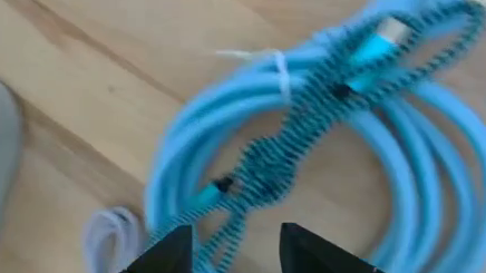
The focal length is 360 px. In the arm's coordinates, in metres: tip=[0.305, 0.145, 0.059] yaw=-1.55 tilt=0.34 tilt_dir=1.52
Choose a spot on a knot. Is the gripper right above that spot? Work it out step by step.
Knot: pixel (269, 162)
Where the gripper would land: (252, 203)
Error right in the image ≈ 0.004 m
Error up in the image ≈ 0.016 m
Image right, in the arm's axes = (cos(yaw), sin(yaw)) = (cos(-1.55), sin(-1.55)) = (0.021, -1.000)
Image up, in the arm's axes = (-sin(yaw), cos(yaw)) = (1.000, 0.021)
Move = error right · image right + error up · image up = 0.004 · (0.021, -1.000) + 0.016 · (1.000, 0.021) = (0.016, -0.004) m
New position = tip + move = (0.305, 0.145) + (0.016, -0.004) = (0.321, 0.141) m
Distance to move = √(0.016² + (-0.004)²) = 0.016 m
Lined up (within 0.02 m)? 0.016 < 0.02, so yes
